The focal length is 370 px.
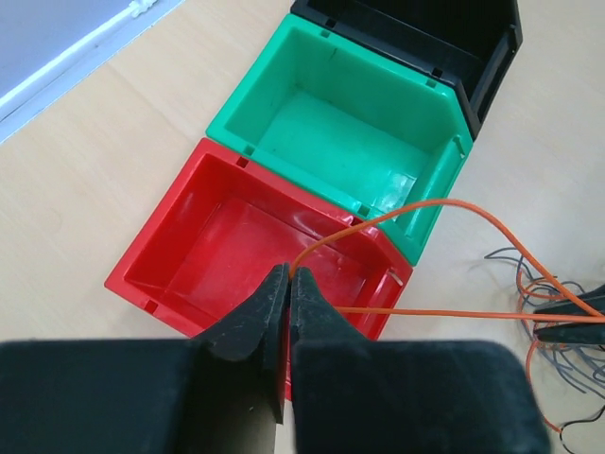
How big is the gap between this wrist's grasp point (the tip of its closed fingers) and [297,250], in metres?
0.17

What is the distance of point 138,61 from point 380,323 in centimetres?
33.1

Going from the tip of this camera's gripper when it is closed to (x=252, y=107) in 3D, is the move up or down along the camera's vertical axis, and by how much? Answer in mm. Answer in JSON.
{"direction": "up", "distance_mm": 113}

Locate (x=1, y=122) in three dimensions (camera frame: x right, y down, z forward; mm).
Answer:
(-288, -104, 347)

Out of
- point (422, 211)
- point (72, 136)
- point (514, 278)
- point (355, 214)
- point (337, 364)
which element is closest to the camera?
point (337, 364)

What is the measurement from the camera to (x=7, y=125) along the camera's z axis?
34.7 centimetres

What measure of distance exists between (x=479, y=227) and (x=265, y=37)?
10.81 inches

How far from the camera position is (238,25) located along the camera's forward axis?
0.37 m

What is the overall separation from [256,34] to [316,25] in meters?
0.11

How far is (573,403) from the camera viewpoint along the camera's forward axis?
0.29m

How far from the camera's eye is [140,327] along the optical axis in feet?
0.99

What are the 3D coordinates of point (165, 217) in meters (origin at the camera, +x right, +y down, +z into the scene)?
(-0.092, -0.010, 0.245)

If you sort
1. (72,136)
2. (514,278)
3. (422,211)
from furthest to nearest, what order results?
(72,136) > (514,278) > (422,211)

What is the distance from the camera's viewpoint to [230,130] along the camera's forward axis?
0.27m

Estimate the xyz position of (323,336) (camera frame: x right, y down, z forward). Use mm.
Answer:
(4, 22, 79)

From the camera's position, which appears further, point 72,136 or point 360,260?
point 72,136

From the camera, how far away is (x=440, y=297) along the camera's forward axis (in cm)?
31.0

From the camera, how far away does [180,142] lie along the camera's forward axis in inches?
13.33

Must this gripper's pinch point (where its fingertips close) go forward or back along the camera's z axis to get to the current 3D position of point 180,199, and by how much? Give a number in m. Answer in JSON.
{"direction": "forward", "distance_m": 0.101}

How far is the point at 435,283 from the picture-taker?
1.028ft

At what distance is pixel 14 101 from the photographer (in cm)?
35.1

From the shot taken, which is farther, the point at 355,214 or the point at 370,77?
the point at 370,77

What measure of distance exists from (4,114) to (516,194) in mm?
485

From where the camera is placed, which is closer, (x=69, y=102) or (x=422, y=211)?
(x=422, y=211)

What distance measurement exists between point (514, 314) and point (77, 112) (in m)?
0.42

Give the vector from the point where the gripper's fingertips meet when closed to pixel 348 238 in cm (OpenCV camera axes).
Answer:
(3.7, -1.1, 11.6)

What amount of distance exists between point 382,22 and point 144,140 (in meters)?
0.26
